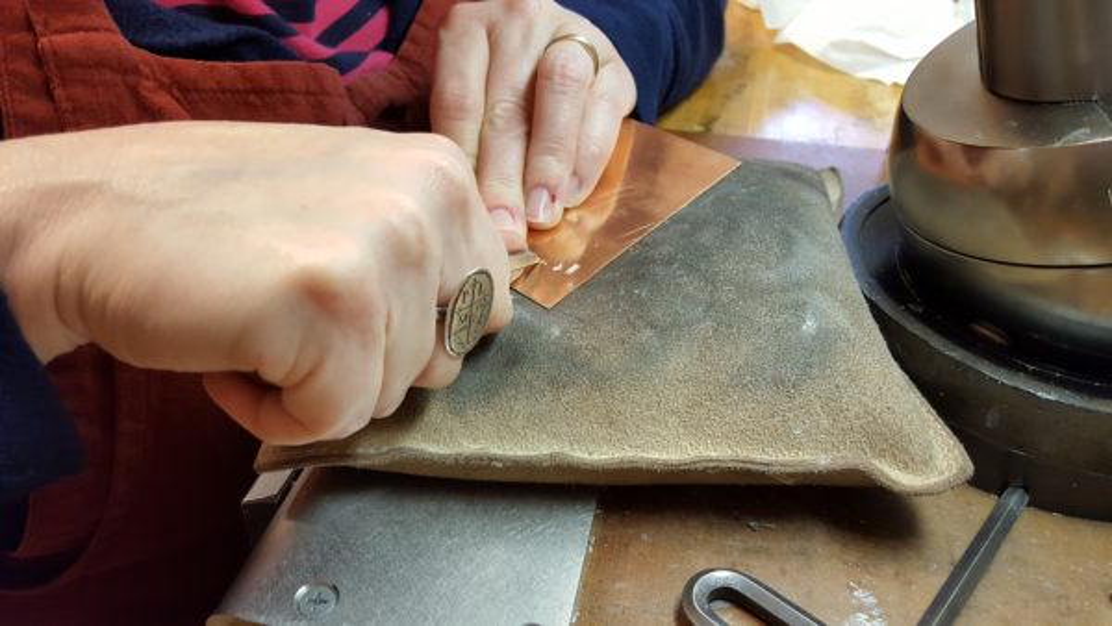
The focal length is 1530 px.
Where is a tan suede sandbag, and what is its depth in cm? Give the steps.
Location: (681, 369)
Edge pixels: (258, 458), (875, 336)
Apparent span = √((875 - 258)² + (458 - 336)²) = 629 px
Actual span ≈ 15.0 cm
Distance from the camera = focal length · actual span / apparent span = 1530 · 15.0 / 629 = 36.5 cm
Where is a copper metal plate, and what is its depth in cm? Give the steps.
Location: (619, 210)
Edge pixels: (521, 293), (697, 145)
Apparent span = √((697 - 521)² + (293 - 145)²) = 230 px
Actual span ≈ 6.6 cm
Distance from the camera = focal length · actual span / apparent span = 1530 · 6.6 / 230 = 43.9 cm
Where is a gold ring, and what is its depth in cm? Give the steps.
Location: (467, 312)
Edge pixels: (451, 354), (484, 271)
Apparent span = √((484 - 451)² + (354 - 271)²) = 89 px
Actual span ≈ 2.1 cm
Distance from the camera = focal length · actual span / apparent span = 1530 · 2.1 / 89 = 36.1 cm
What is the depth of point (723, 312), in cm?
38.1
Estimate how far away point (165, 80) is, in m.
0.40
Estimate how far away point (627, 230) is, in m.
0.42
